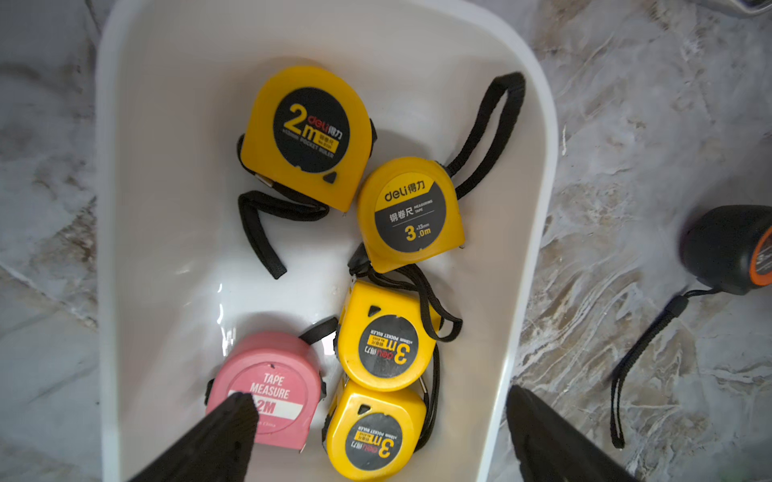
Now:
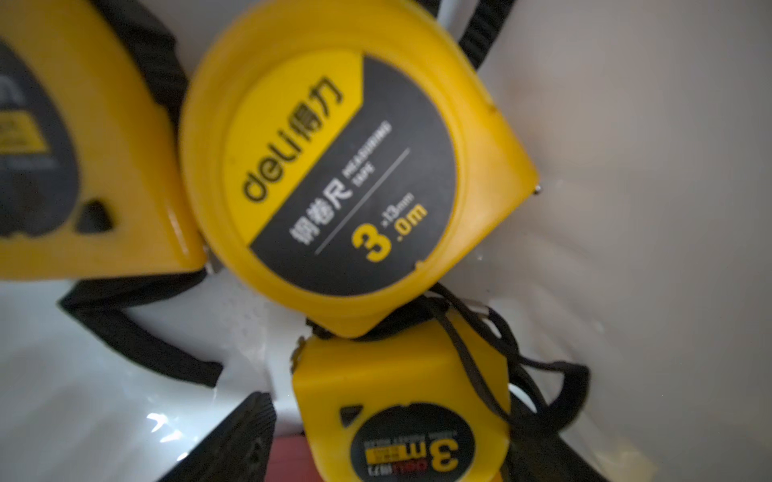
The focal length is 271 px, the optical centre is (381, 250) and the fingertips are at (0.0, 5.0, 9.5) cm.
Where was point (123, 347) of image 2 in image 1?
[251, 232]
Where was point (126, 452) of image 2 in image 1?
[198, 296]
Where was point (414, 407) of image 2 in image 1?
[400, 319]
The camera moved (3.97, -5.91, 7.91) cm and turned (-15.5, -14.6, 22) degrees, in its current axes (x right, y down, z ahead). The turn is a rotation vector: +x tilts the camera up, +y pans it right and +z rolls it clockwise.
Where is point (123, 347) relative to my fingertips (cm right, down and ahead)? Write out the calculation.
Match in image 1: (251, 232)
Lens distortion: small
With the camera's turn undone = (251, 232) rotated by (15.5, 14.6, -22) degrees = (313, 197)
Disparity in x = 313 - 123 = 190 px
Pixels from centre = 313 - 381 = -68 px
Depth = (focal length * move right - pixels from centre * move ahead) / disparity = (271 * 3.97 - (-68) * 7.91) / 190 = (1075.87 - (-537.88)) / 190 = 1613.75 / 190 = 8.5 cm
Right of the camera ~ -8.2 cm
Down from the camera ~ 2.8 cm
Offset = (right, down, depth) - fingertips = (-8.2, 2.8, 8.5) - (0.0, 5.0, 9.5) = (-8.2, -2.2, -1.0) cm
Is that point where the fingertips would close? no
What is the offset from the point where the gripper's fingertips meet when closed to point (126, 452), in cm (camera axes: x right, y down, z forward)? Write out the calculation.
Match in image 1: (198, 296)
Lens distortion: small
With the camera's turn undone = (198, 296) rotated by (15.5, 14.6, -22) degrees = (301, 266)
Disparity in y = 266 - 452 = -186 px
Pixels from centre = 266 - 250 = 16 px
Depth = (focal length * move down - pixels from centre * move ahead) / disparity = (271 * (-5.91) - 16 * 7.91) / (-186) = (-1601.61 - 126.56) / (-186) = -1728.17 / (-186) = 9.3 cm
Right of the camera ~ -8.8 cm
Down from the camera ~ 6.5 cm
Offset = (right, down, depth) - fingertips = (-8.8, 6.5, 9.3) - (0.0, 5.0, 9.5) = (-8.8, 1.5, -0.2) cm
Is that point where the fingertips would close? no
